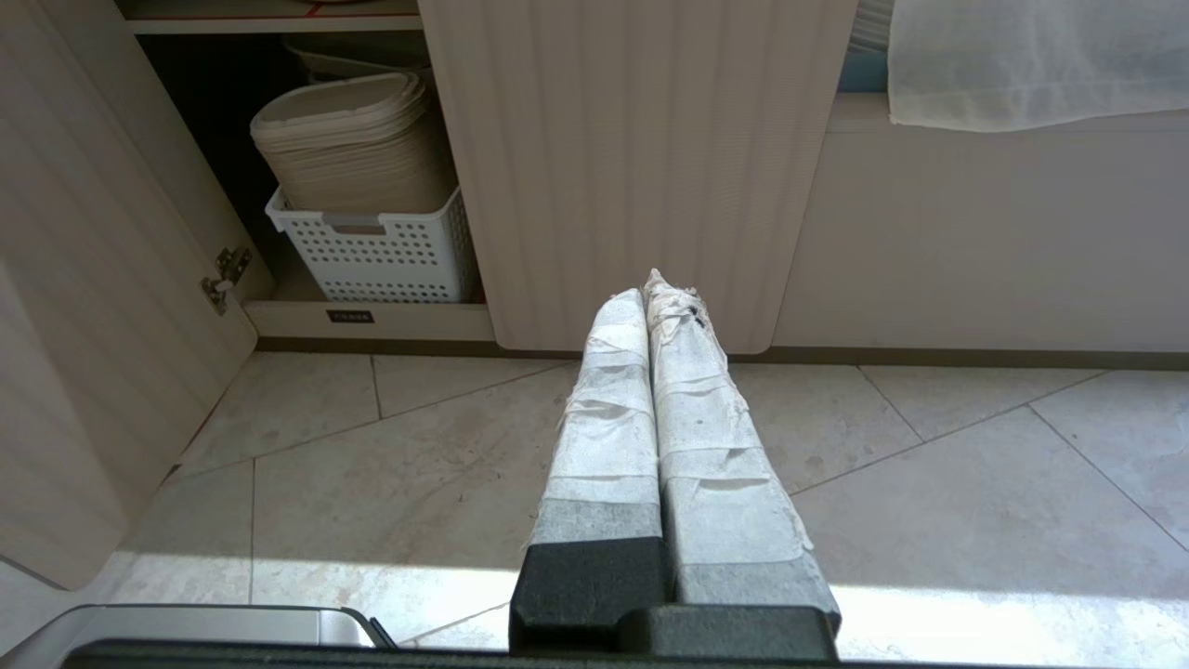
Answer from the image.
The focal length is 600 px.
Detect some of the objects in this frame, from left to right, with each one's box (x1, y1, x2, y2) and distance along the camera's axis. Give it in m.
beige cabinet: [0, 0, 855, 588]; 0.664 m
white plastic basket: [266, 189, 477, 303]; 0.857 m
white sheer curtain: [889, 0, 1189, 132]; 0.621 m

